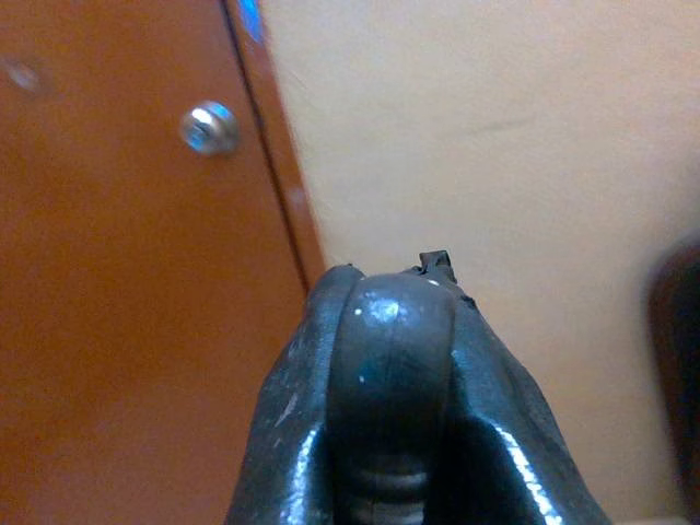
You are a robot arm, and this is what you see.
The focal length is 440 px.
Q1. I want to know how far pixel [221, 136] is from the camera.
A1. 562 mm

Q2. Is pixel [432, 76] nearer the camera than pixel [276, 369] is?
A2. No

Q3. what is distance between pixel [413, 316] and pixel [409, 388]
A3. 10 mm

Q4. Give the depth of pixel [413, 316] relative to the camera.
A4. 61 mm

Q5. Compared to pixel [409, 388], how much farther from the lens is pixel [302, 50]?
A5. 481 mm

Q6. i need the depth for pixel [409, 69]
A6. 530 mm

